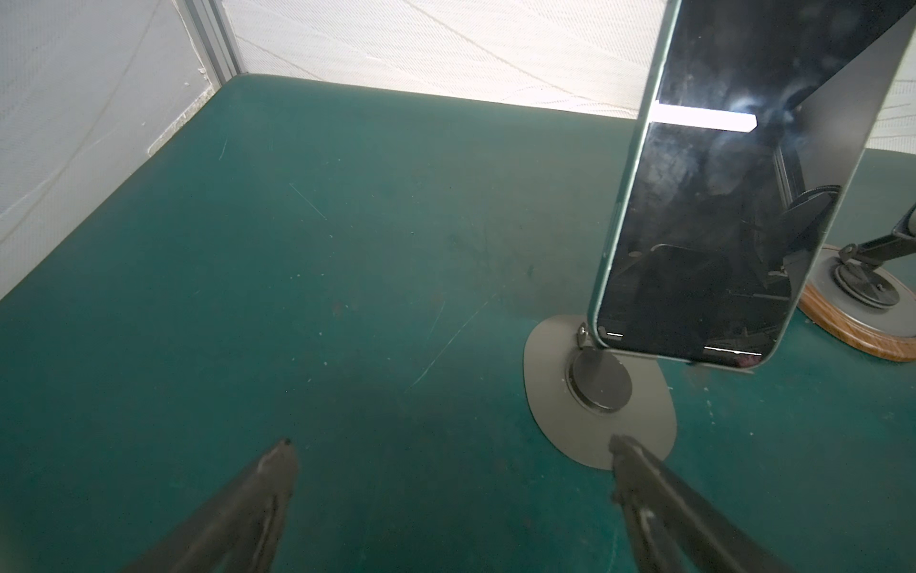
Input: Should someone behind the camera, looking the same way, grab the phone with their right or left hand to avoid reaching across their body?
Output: right
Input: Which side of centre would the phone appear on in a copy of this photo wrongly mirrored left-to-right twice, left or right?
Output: right
